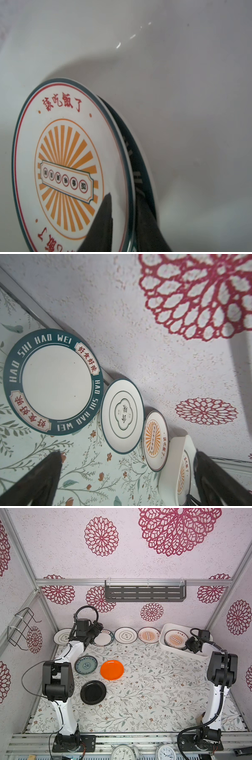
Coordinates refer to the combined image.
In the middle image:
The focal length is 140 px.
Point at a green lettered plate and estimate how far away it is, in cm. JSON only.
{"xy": [55, 382], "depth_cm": 26.3}
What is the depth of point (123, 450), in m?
0.352
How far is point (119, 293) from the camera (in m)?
0.231
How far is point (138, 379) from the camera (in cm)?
40.3
